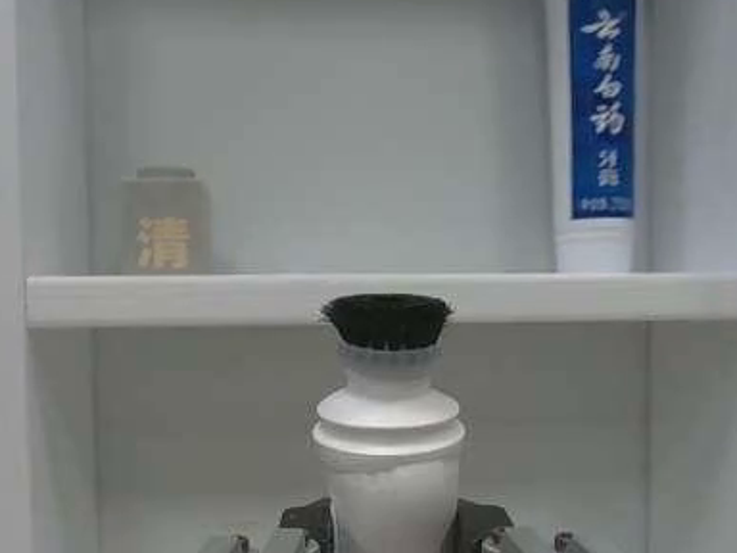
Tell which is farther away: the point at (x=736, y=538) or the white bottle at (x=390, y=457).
The point at (x=736, y=538)
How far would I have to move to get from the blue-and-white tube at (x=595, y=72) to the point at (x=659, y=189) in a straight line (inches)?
Around 2.5 in
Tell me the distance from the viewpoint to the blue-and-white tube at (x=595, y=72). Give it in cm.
Around 32.2 cm
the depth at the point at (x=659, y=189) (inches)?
Around 13.6 in
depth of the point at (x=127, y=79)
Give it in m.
Around 0.340 m
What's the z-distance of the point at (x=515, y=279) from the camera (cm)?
Around 26.8 cm
